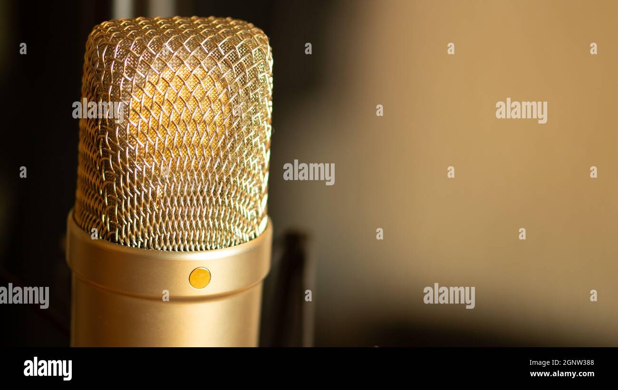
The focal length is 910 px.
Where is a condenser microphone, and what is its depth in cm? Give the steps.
Pixel: (170, 185)
Edges: (160, 345), (183, 19)
Apparent size = sqrt((183 - 160)^2 + (345 - 19)^2) = 327 px
True size ≈ 8.8 cm
Depth = focal length * true size / apparent size = 910 * 8.8 / 327 = 24.5 cm
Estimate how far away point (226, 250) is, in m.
0.25
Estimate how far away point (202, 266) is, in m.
0.25
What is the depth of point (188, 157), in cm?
24.3
